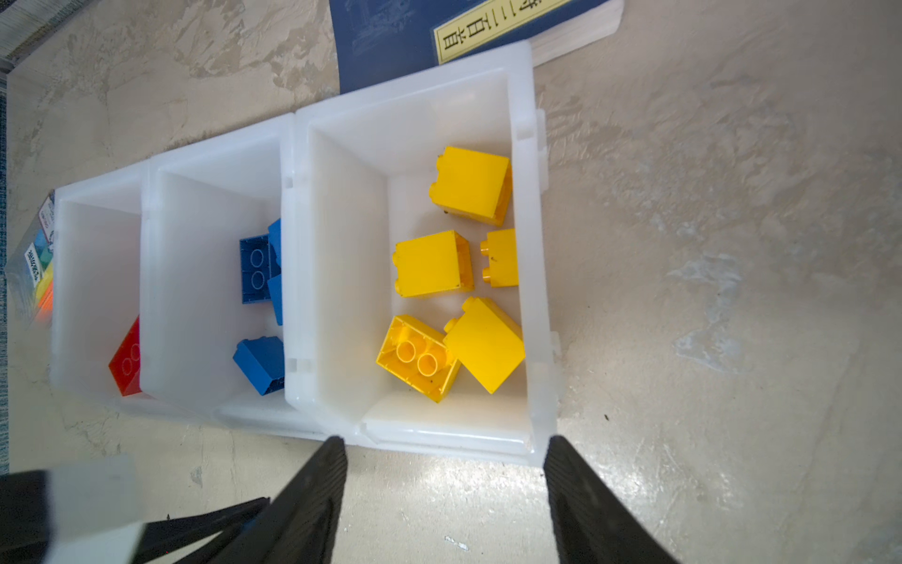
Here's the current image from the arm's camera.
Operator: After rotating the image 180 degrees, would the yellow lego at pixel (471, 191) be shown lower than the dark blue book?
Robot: No.
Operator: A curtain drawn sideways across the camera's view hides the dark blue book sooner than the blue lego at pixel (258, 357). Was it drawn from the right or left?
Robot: Right.
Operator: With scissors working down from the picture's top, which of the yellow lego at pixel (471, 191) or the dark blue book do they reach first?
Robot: The dark blue book.
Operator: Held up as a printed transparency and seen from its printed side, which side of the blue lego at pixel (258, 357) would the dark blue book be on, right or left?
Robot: Right.
